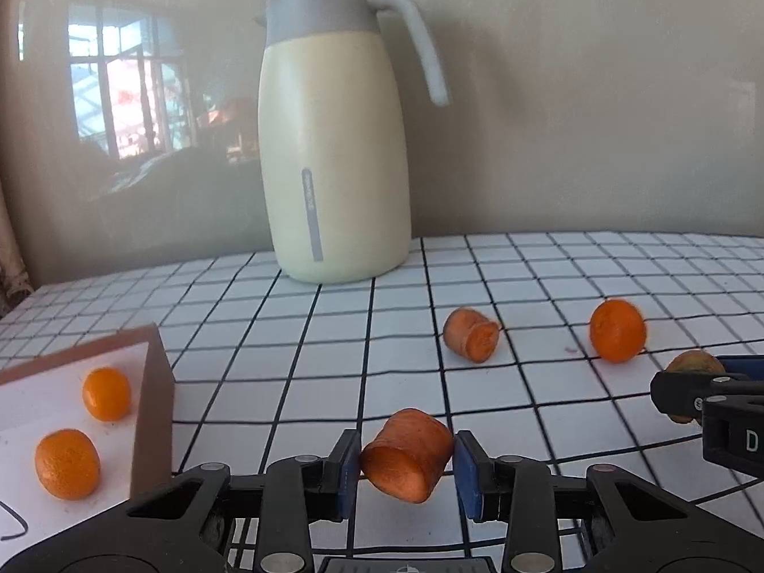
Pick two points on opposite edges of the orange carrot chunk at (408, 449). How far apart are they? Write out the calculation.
Actual size: about 3.1 cm
Edges: (384, 493), (428, 415)
Size in pixels = sqrt((428 - 384)^2 + (493 - 415)^2) = 90 px
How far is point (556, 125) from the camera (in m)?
0.43
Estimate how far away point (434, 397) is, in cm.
24.0
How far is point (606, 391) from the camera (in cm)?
23.2
